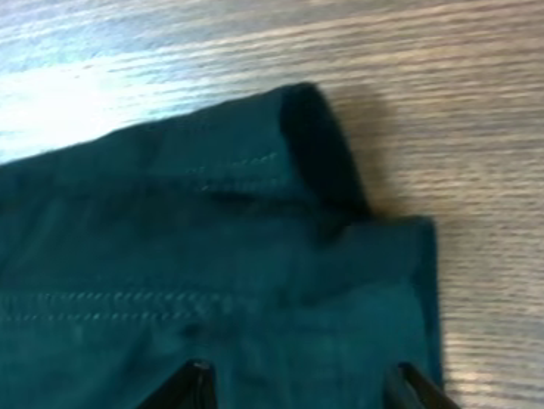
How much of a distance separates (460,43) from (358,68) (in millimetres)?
31

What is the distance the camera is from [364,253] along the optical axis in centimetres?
14.5

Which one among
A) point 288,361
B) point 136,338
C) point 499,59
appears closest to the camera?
point 499,59

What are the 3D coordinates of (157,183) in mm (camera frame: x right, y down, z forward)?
(-40, -7, 171)

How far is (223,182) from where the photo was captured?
0.529 feet

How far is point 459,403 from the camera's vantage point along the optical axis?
0.14m

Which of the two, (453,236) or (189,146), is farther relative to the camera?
(189,146)

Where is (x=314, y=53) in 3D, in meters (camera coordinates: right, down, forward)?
(0.014, -0.049, 0.155)

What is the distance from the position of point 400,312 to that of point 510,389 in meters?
0.04

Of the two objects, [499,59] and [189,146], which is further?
[189,146]

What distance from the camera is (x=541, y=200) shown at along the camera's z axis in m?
0.13

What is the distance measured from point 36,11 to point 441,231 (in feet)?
0.57

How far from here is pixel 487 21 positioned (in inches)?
5.39

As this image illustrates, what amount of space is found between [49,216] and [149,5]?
8.8 centimetres

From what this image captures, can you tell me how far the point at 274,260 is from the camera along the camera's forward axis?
0.15 m

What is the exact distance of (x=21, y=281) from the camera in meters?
0.20

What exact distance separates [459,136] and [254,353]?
97mm

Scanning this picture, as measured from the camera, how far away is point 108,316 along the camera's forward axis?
18.1 centimetres

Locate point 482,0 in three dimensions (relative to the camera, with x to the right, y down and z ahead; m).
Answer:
(0.062, -0.060, 0.137)

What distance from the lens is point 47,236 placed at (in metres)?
0.19

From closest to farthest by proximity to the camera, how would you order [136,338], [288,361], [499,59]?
[499,59] → [288,361] → [136,338]

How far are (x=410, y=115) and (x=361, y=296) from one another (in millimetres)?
58

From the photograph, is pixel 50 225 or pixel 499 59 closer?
pixel 499 59
